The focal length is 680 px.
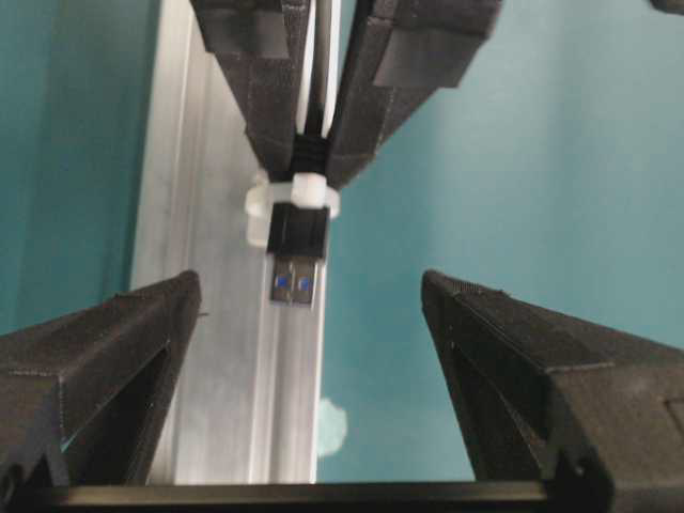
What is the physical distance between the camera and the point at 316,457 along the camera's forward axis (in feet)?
0.733

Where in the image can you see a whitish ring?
(307, 191)

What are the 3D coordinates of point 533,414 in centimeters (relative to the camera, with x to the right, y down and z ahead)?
(2.8, 2.2, 9.2)

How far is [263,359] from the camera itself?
208 mm

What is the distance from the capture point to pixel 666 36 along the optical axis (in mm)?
262

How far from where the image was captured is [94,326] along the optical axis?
0.352 feet

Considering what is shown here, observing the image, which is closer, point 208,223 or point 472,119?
point 208,223

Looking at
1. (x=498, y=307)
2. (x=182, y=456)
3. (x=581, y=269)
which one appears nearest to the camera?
(x=498, y=307)

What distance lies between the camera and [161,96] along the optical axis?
0.727 feet

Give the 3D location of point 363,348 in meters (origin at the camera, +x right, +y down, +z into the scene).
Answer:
(0.012, 0.033, 0.232)

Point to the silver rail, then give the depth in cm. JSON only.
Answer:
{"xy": [218, 364], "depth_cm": 20.6}

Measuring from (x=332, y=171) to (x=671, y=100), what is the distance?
16.4cm

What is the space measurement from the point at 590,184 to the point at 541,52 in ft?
0.176

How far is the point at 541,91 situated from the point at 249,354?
0.478 ft

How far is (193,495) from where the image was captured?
7.7 cm

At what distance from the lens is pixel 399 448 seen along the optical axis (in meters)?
0.226

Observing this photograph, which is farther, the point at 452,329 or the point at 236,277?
the point at 236,277

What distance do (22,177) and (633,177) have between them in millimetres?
218

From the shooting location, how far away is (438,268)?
0.783 ft
